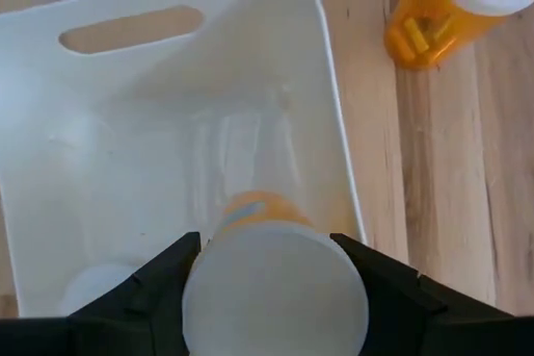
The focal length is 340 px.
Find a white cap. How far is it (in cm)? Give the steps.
Location: (276, 300)
Edge pixels: (183, 298), (366, 298)
Span in pixels = 366 - 183 = 183 px
True span ≈ 4.0 cm
Depth = focal length · true span / span in pixels = 340 · 4.0 / 183 = 7.4 cm
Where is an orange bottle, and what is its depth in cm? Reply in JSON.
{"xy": [433, 25], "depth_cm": 15.4}
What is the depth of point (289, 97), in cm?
18.9
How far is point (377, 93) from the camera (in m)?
0.188
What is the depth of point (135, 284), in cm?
7.0
